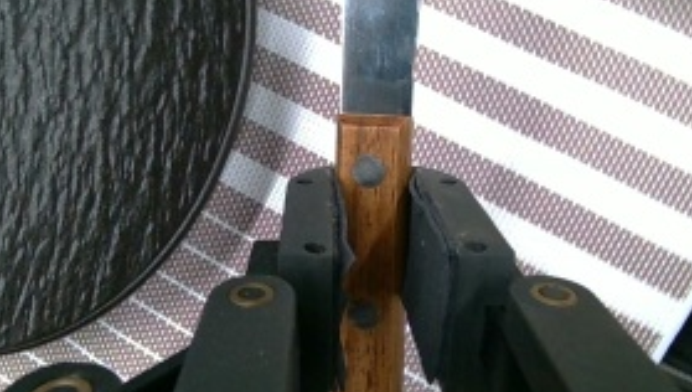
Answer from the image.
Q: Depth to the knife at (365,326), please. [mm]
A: 95 millimeters
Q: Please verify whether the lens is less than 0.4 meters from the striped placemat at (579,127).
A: yes
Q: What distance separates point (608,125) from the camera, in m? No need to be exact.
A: 0.16 meters
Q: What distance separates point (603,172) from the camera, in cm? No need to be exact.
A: 16 centimeters
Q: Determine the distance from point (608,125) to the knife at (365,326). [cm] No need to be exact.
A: 11 centimeters
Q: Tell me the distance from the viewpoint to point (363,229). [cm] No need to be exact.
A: 10 centimeters
